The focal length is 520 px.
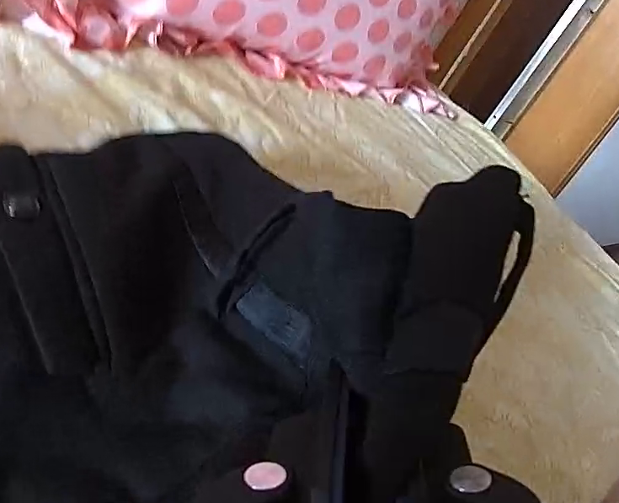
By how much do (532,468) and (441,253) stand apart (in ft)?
0.682

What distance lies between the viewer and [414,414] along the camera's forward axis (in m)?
0.084

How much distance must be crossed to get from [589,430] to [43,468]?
0.320 metres

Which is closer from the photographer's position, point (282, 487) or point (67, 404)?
point (282, 487)

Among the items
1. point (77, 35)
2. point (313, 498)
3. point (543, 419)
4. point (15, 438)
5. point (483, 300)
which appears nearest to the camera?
point (313, 498)

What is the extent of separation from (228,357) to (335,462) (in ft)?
0.307

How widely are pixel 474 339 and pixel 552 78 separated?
1847 mm

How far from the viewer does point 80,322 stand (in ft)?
0.509

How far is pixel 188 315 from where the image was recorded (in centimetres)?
17.6

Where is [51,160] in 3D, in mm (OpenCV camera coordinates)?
(-111, -38, 200)

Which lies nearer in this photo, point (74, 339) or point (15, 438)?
point (15, 438)

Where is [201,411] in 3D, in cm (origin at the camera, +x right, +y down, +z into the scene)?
(-3.4, 4.9, 15.1)

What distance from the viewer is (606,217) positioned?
236.2cm

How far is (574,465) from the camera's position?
0.862 ft

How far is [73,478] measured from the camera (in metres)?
0.123

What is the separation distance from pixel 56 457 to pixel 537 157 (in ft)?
6.178

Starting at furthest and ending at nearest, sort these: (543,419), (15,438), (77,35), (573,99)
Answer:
(573,99)
(77,35)
(543,419)
(15,438)

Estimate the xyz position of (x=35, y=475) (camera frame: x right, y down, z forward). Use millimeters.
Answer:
(-77, 61, 119)

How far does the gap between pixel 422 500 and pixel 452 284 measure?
0.044 metres

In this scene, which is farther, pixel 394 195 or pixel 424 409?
pixel 394 195

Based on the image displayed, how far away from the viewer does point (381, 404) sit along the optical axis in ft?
0.283

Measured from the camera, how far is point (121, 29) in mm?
381

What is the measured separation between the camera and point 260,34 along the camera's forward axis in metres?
0.463
